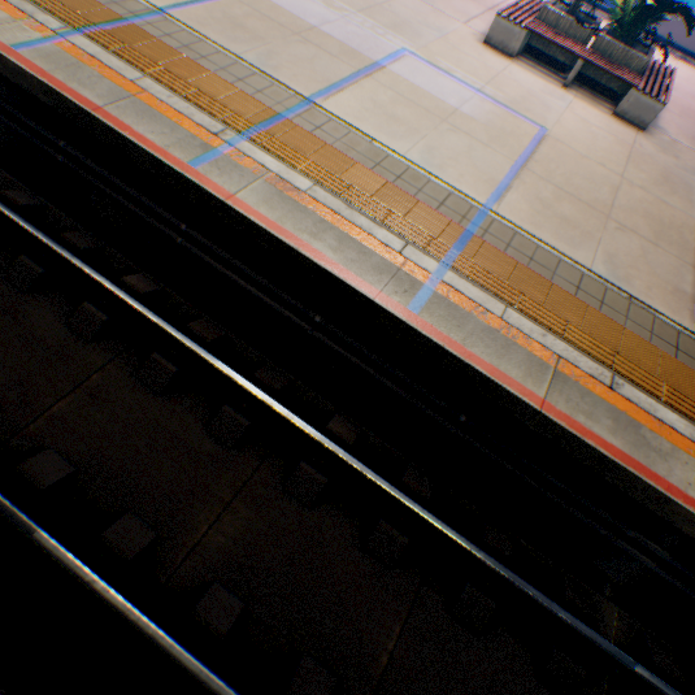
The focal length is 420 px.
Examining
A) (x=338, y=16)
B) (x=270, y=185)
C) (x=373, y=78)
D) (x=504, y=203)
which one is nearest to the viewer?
(x=270, y=185)

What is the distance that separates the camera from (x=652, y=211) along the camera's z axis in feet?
22.4

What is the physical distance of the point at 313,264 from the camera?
4490mm

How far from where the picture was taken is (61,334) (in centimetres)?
464

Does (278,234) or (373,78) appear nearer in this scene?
(278,234)

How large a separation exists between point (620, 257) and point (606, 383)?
94.0 inches

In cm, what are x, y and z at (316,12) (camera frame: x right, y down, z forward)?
(-59, -639, 776)

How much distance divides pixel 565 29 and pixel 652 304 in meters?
7.01

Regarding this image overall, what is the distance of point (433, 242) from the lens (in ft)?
16.6

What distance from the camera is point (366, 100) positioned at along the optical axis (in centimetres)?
646

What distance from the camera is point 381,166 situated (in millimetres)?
5656

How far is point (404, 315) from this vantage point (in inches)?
172

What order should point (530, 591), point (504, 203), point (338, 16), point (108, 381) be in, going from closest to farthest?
point (530, 591) < point (108, 381) < point (504, 203) < point (338, 16)

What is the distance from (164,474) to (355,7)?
9461mm

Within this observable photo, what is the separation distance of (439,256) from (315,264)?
154cm

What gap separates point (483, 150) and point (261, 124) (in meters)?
3.49

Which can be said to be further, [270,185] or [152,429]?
[270,185]

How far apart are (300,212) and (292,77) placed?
2.99 metres

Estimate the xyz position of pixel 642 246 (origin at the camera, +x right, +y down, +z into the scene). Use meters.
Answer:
(4.44, -1.54, 6.17)

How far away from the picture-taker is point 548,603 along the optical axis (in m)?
4.03

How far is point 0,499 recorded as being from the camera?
11.2 ft

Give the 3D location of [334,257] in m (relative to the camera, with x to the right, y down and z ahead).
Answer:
(-0.14, -0.99, 4.55)

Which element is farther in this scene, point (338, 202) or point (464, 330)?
point (338, 202)
